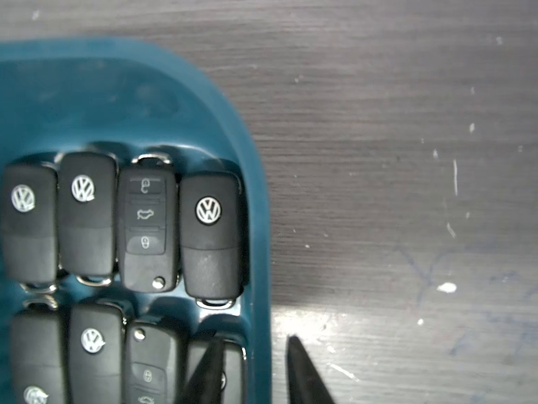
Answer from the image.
**Question:** Measured only along the gripper's pointing direction, how far away from the fingertips is the car key @ column 86, row 176?
**Answer:** 47 millimetres.

**Question:** Report the depth value at the dark teal storage box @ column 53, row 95.
**Answer:** 92 millimetres.

**Question:** Operator question: how far should I jog the arm left/right and up/down to center on the dark teal storage box?
**Answer:** Left by 82 millimetres / up by 85 millimetres.

**Question:** The car key @ column 86, row 176 - right of the hand or not?
**Answer:** No.

